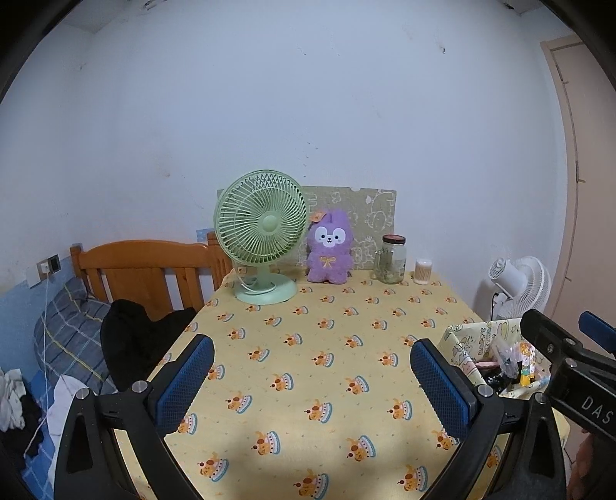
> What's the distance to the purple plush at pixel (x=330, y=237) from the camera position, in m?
around 0.700 metres
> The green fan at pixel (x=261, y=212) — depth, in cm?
around 48.2 centimetres
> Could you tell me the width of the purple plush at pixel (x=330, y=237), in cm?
around 12.6 centimetres
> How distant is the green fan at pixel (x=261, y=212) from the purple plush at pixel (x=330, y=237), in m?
around 0.272 metres
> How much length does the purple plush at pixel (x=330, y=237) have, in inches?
around 8.8 inches
